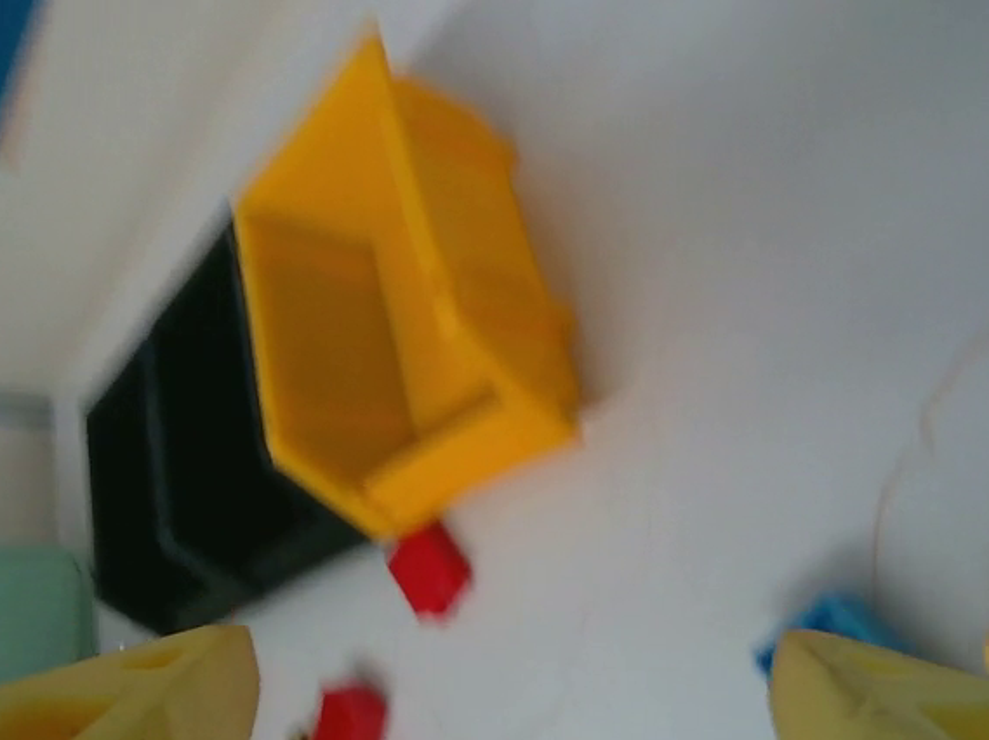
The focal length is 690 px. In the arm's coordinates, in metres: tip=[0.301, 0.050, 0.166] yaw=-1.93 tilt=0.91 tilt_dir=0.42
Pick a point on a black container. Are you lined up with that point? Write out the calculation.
Black container: pixel (202, 528)
Going straight down, the gripper lands at: (855, 576)
Gap right in the image: about -0.314 m
Gap up in the image: about 0.007 m
Image right, in the arm's axes = (cos(yaw), sin(yaw)) = (cos(-1.93), sin(-1.93)) = (-0.352, -0.936)
Image up, in the arm's axes = (-sin(yaw), cos(yaw)) = (0.936, -0.352)
Move = gap right * image right + gap up * image up = -0.314 * (-0.352, -0.936) + 0.007 * (0.936, -0.352) = (0.117, 0.291) m
Goal = tip + move = (0.301, 0.050) + (0.117, 0.291) = (0.418, 0.341) m
Length of the move = sqrt(0.117^2 + 0.291^2) = 0.314 m
Lined up (within 0.02 m)? 0.314 >= 0.02, so no
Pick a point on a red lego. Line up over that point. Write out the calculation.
Red lego: pixel (430, 568)
Going straight down, the gripper lands at: (855, 576)
Gap right in the image: about -0.182 m
Gap up in the image: about -0.008 m
Image right, in the arm's axes = (cos(yaw), sin(yaw)) = (cos(-1.93), sin(-1.93)) = (-0.352, -0.936)
Image up, in the arm's axes = (-sin(yaw), cos(yaw)) = (0.936, -0.352)
Move = gap right * image right + gap up * image up = -0.182 * (-0.352, -0.936) + (-0.008) * (0.936, -0.352) = (0.057, 0.173) m
Goal = tip + move = (0.301, 0.050) + (0.057, 0.173) = (0.358, 0.223) m
Length of the move = sqrt(0.057^2 + 0.173^2) = 0.182 m
Lined up already (within 0.02 m)? 0.182 >= 0.02, so no
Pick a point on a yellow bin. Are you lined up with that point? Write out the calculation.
Yellow bin: pixel (411, 330)
Going straight down, the gripper lands at: (855, 576)
Gap right in the image: about -0.206 m
Gap up in the image: about 0.111 m
Image right, in the arm's axes = (cos(yaw), sin(yaw)) = (cos(-1.93), sin(-1.93)) = (-0.352, -0.936)
Image up, in the arm's axes = (-sin(yaw), cos(yaw)) = (0.936, -0.352)
Move = gap right * image right + gap up * image up = -0.206 * (-0.352, -0.936) + 0.111 * (0.936, -0.352) = (0.176, 0.154) m
Goal = tip + move = (0.301, 0.050) + (0.176, 0.154) = (0.477, 0.204) m
Length of the move = sqrt(0.176^2 + 0.154^2) = 0.234 m
Lined up (within 0.02 m)? 0.234 >= 0.02, so no
